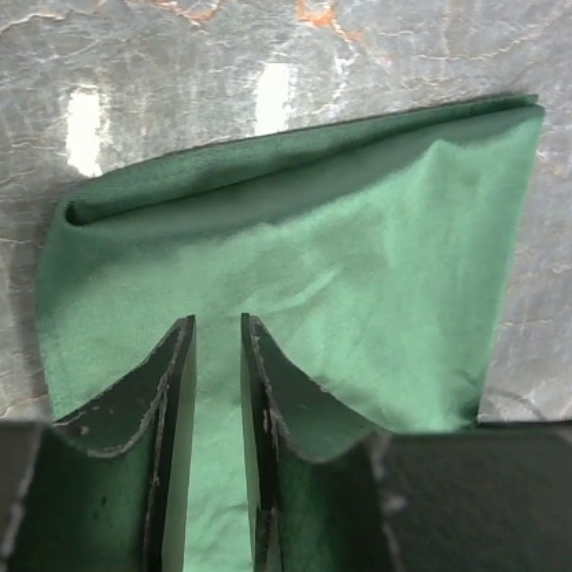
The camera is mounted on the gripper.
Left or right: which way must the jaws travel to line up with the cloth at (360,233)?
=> To line up with the cloth, the gripper must shift right.
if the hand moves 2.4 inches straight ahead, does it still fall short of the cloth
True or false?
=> true
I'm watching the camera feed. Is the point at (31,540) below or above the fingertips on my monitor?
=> In the 2D image, the point at (31,540) is below the fingertips.
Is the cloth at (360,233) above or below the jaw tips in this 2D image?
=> The cloth at (360,233) appears above the jaw tips in the 2D image.
